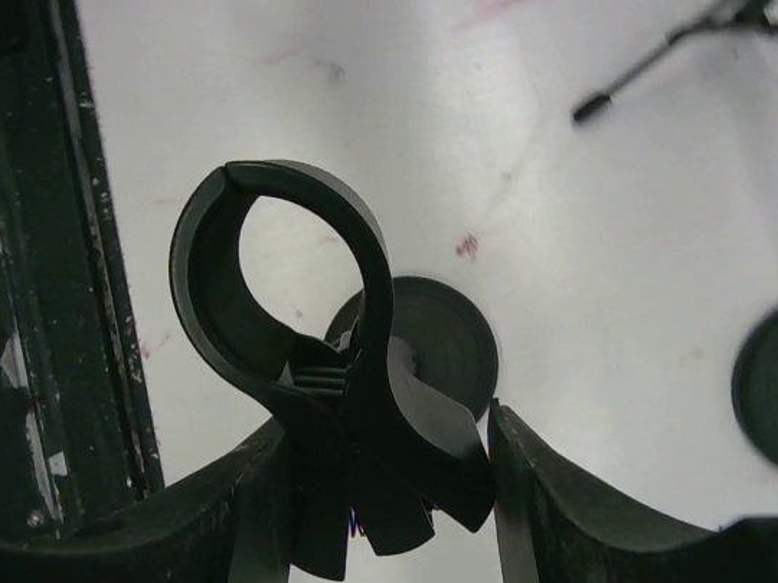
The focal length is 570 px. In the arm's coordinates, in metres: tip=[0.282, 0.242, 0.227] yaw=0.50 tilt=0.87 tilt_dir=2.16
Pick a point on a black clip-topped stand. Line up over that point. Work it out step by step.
Black clip-topped stand: pixel (386, 449)
Spot straight below the gripper: (398, 418)
Gap right in the image ≈ 0.000 m
Gap up in the image ≈ -0.004 m
Image right, in the arm's axes = (cos(yaw), sin(yaw)) = (cos(0.50), sin(0.50)) = (0.878, 0.479)
Image up, in the arm's axes = (-sin(yaw), cos(yaw)) = (-0.479, 0.878)
Move = gap right × image right + gap up × image up = 0.000 × (0.878, 0.479) + (-0.004) × (-0.479, 0.878) = (0.002, -0.004) m
New position = tip + move = (0.282, 0.242) + (0.002, -0.004) = (0.284, 0.238) m
Length of the move = √(0.002² + (-0.004)²) = 0.004 m
Lined up before the move (within 0.02 m)? 0.004 < 0.02, so yes
